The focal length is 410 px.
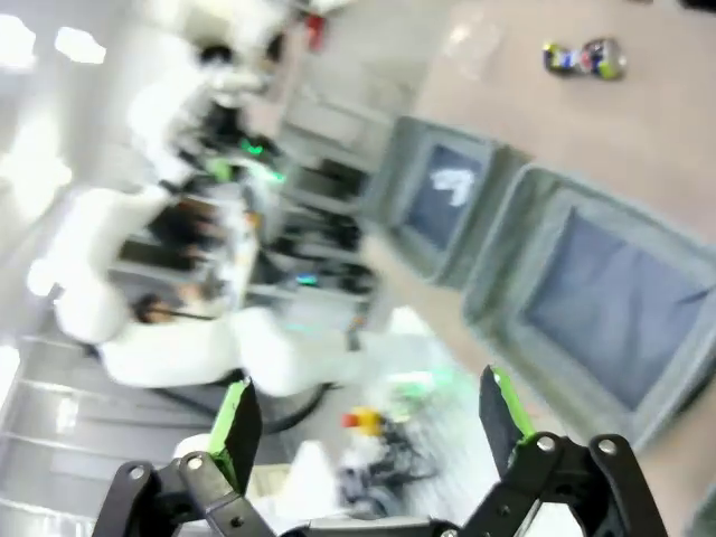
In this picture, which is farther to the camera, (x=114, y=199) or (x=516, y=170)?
(x=114, y=199)

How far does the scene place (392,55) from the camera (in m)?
2.878

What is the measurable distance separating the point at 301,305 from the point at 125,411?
1.897m

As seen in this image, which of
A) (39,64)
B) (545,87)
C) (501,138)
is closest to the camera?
(545,87)

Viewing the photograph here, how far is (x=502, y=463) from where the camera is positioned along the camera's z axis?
0.106 meters

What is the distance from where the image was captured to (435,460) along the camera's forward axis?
78.8 cm

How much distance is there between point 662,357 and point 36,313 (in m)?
4.500

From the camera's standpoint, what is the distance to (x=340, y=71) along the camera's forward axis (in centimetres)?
379.1

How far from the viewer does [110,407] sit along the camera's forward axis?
2.933 meters

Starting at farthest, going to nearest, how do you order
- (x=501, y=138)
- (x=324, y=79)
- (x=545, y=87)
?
(x=324, y=79)
(x=501, y=138)
(x=545, y=87)

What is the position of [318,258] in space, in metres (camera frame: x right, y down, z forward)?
(-0.226, -0.119, 2.424)

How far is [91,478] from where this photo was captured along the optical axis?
241.9 cm

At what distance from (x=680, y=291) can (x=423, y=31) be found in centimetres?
282.2

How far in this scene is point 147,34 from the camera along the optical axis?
13.447ft

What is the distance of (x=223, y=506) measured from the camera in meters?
0.080

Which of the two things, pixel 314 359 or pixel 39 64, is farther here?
pixel 39 64

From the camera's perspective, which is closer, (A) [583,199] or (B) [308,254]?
(A) [583,199]

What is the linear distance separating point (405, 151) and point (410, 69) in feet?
7.371

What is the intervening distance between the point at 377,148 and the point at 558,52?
2.454 metres

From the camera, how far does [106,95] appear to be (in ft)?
12.759

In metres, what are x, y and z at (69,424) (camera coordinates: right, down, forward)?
(-2.341, 1.188, 2.628)

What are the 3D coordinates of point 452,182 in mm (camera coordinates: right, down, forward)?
(153, -153, 630)

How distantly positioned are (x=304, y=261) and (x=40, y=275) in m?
2.892
